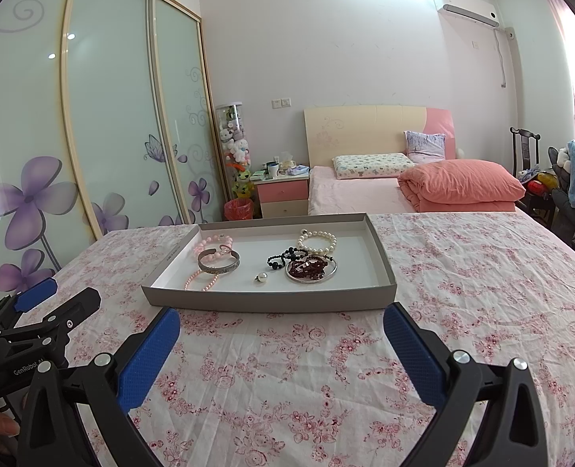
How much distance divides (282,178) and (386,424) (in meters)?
1.99

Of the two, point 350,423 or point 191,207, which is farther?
point 191,207

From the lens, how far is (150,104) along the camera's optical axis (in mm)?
1275

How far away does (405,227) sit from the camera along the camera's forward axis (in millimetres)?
426

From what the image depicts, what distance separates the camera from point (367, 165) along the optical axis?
178.6 cm

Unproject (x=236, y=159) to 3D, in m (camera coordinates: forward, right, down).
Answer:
(2.149, -0.465, -0.675)

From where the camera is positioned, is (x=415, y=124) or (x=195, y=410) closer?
(x=195, y=410)

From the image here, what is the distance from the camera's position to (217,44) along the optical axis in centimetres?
182.2

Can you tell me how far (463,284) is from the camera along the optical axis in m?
0.26

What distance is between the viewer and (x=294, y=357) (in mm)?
218

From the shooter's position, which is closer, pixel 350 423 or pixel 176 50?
pixel 350 423

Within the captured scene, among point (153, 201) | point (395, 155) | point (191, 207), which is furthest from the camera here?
point (395, 155)

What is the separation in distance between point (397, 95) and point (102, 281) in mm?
2493

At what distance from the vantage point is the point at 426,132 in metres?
1.91

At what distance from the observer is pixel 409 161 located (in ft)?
5.75

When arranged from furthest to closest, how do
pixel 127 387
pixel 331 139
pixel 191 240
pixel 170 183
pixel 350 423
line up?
pixel 331 139 → pixel 170 183 → pixel 191 240 → pixel 350 423 → pixel 127 387

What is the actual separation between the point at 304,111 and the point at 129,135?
1541 mm

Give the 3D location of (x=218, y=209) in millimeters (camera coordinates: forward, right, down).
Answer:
(2302, -661, -235)

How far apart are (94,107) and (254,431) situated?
1388mm

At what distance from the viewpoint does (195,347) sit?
23.6 cm

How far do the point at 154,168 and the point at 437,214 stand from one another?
154.2cm

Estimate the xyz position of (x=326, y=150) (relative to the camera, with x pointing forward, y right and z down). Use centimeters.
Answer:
(214.0, 36.0, -76.3)

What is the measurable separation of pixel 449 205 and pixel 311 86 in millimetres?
1641
